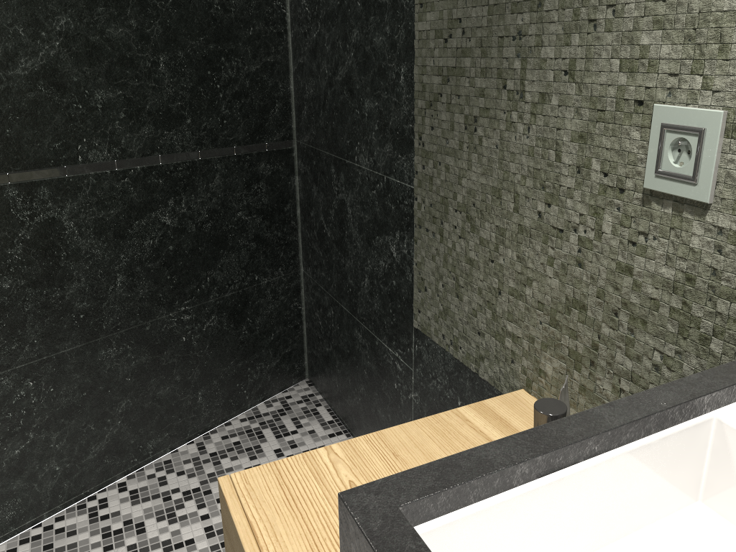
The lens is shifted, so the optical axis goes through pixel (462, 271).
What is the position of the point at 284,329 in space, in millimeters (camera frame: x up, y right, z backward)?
(-250, -760, -2691)

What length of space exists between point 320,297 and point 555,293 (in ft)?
4.94

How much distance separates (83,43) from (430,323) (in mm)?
1265

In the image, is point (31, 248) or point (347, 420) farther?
point (347, 420)

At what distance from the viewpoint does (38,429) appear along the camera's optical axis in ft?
6.20

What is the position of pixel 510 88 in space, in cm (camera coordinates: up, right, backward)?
(37, 10, -126)

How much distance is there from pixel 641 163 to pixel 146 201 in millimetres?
1672

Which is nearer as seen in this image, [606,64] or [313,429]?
[606,64]

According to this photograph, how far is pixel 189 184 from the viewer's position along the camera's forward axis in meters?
2.16

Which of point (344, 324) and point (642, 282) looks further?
point (344, 324)

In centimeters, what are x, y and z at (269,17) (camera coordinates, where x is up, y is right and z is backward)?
(93, -71, -230)

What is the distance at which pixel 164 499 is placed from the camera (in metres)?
2.07

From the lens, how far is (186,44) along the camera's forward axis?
205 cm

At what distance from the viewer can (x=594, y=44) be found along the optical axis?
3.45 ft

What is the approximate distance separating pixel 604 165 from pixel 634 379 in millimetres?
369

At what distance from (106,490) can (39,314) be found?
669 mm

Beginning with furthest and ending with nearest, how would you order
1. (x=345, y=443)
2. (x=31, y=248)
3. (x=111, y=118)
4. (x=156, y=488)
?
(x=156, y=488) > (x=111, y=118) > (x=31, y=248) > (x=345, y=443)

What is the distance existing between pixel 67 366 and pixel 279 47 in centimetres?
133

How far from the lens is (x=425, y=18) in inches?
59.7

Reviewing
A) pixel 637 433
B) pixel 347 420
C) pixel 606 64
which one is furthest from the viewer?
pixel 347 420

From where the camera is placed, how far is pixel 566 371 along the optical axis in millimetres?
1239

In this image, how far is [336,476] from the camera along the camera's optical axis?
3.51 feet

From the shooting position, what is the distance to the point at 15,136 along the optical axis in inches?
66.4
